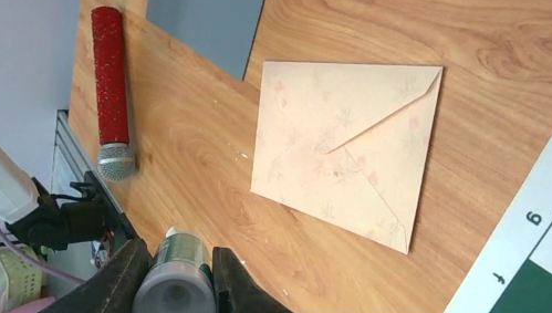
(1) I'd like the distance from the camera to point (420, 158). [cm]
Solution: 29.8 cm.
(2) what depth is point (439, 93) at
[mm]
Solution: 291 mm.
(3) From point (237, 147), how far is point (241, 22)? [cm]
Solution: 11.0 cm.
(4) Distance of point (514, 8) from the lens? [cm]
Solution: 26.1 cm.
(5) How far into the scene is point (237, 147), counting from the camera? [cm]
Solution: 44.2 cm.
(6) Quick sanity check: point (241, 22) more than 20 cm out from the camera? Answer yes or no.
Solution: Yes.
